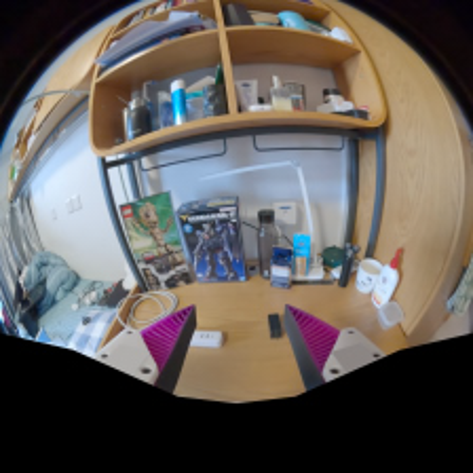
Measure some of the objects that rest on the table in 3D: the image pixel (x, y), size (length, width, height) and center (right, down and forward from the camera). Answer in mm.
white power strip: [201, 338], [89, 43, 30], [-80, 287, 448] mm
black rectangular object: [273, 322], [58, 30, 39], [104, 251, 457] mm

